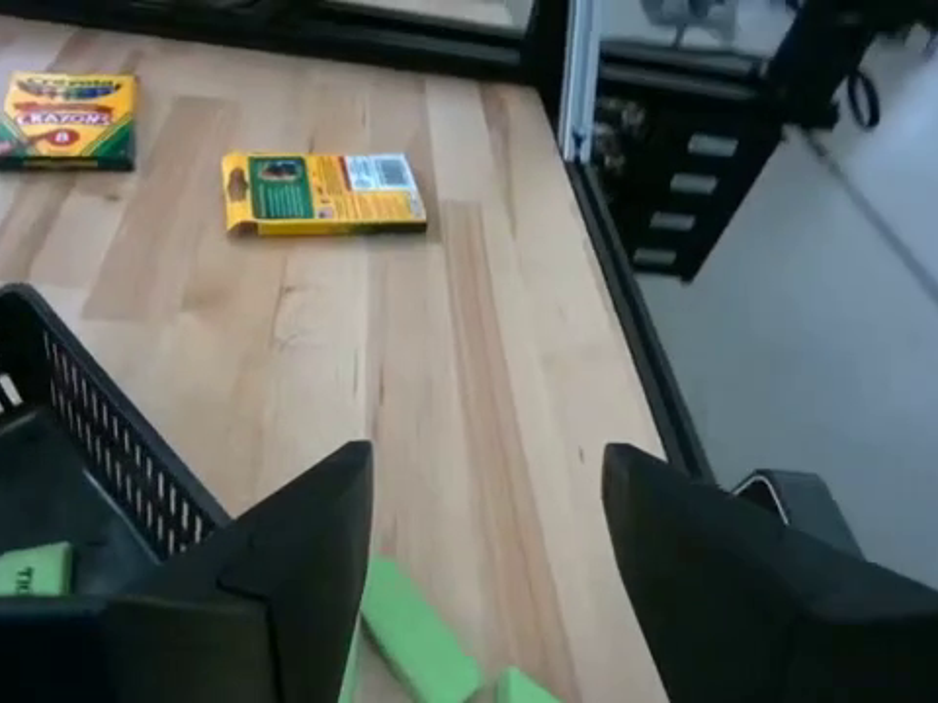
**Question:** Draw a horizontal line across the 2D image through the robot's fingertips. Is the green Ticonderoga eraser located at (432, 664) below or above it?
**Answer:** below

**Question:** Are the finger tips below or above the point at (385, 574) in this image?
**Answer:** above

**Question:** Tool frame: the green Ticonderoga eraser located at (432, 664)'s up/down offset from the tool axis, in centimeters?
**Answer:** down by 11.1

